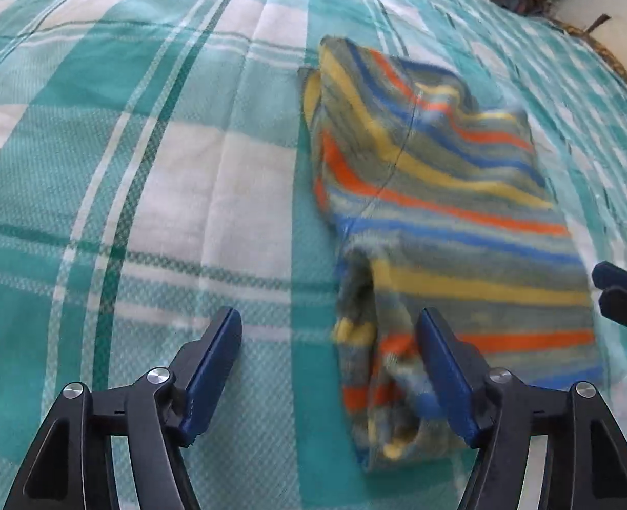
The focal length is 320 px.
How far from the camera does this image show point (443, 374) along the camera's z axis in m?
0.09

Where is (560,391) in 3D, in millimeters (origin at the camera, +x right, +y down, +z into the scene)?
(69, 41, 64)

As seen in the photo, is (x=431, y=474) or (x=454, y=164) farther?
(x=454, y=164)

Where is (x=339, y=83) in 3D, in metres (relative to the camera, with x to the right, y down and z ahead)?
(0.015, -0.103, 0.171)

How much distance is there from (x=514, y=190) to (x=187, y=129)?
20.8 cm

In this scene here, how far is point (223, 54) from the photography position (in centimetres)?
17.8

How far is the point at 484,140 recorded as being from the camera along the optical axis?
200 mm

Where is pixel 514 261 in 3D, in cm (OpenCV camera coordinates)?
(11.2, 0.6, 15.2)

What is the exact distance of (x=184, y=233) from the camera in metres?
0.13

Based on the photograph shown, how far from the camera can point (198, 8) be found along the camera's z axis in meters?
0.20

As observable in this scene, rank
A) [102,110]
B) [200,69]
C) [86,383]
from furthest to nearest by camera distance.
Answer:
[200,69] > [102,110] > [86,383]

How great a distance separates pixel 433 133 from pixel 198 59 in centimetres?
16.2

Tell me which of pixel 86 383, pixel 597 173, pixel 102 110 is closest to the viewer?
pixel 86 383

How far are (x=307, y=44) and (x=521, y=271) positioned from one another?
0.22 meters

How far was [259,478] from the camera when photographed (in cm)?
9.6

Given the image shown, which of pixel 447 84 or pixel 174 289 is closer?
pixel 174 289

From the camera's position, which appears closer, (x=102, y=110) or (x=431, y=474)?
(x=431, y=474)

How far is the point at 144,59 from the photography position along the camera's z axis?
156 mm

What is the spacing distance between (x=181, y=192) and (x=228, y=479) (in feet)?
0.40

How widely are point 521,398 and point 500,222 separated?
131mm

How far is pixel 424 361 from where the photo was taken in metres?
0.11

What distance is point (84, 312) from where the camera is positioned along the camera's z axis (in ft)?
0.33

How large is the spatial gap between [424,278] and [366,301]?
28 mm
